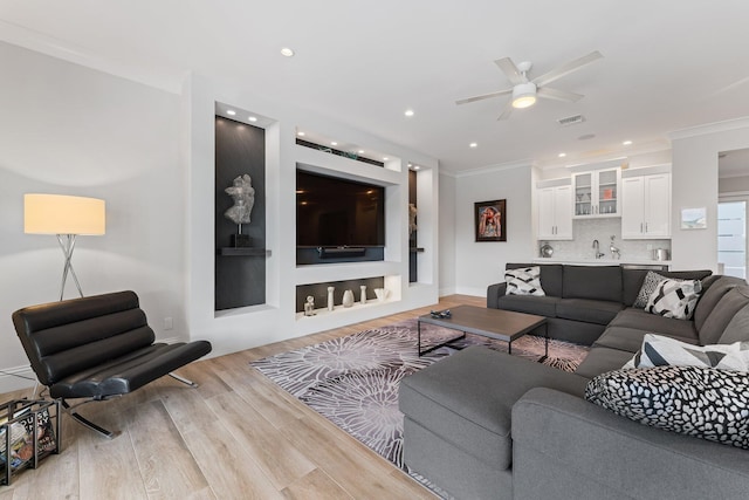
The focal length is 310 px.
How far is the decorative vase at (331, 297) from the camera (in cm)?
441.0
